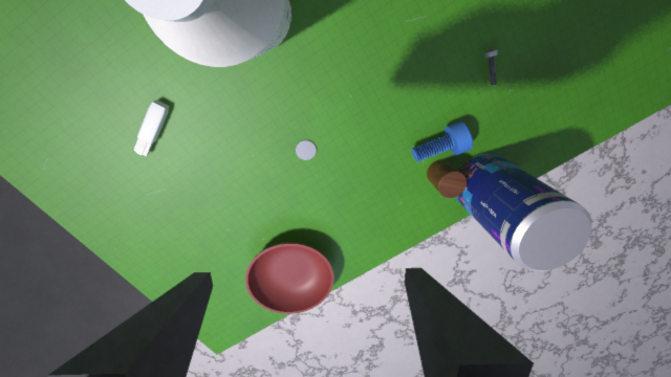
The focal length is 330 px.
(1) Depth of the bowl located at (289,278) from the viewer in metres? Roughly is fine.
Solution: That's 0.40 m.
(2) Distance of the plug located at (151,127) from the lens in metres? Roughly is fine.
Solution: Looks like 0.31 m.
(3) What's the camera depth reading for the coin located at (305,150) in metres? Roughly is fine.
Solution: The coin located at (305,150) sits about 0.34 m away.
